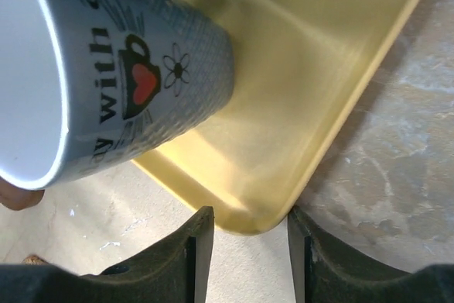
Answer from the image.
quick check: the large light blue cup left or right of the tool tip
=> left
